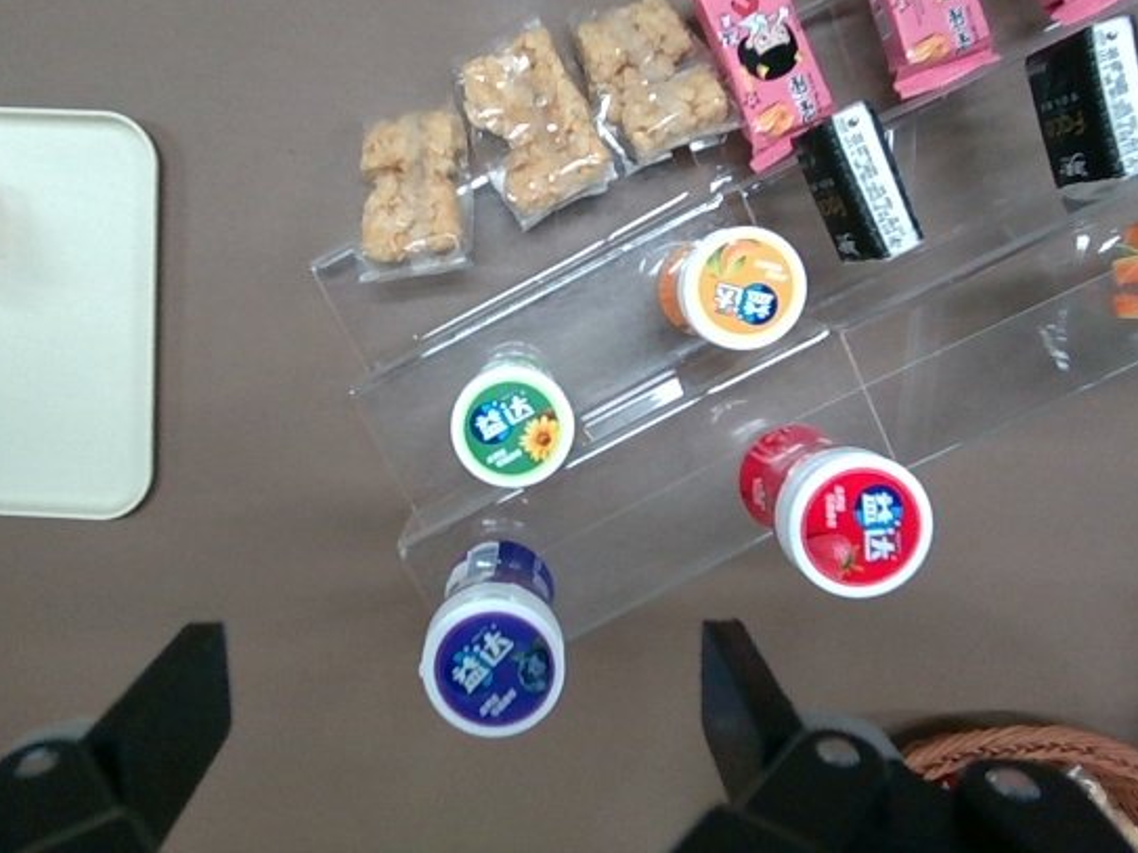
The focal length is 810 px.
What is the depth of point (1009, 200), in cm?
51.7
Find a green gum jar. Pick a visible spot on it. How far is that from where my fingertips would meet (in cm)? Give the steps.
Where the fingertips would meet: pixel (471, 628), depth ≈ 15.5 cm
Green gum jar: pixel (514, 424), depth ≈ 36.0 cm
Forward = object depth - fingertip depth = 36.0 - 15.5 = 20.5 cm
Right of the fingertips ≈ 0.6 cm
Down from the fingertips ≈ -2.1 cm
Total distance = √(forward² + right² + down²) = √(20.5² + 0.6² + (-2.1)²) = 20.6 cm
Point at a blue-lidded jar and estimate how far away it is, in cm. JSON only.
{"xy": [495, 652], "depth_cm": 30.1}
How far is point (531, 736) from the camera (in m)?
0.544
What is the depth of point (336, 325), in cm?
53.1
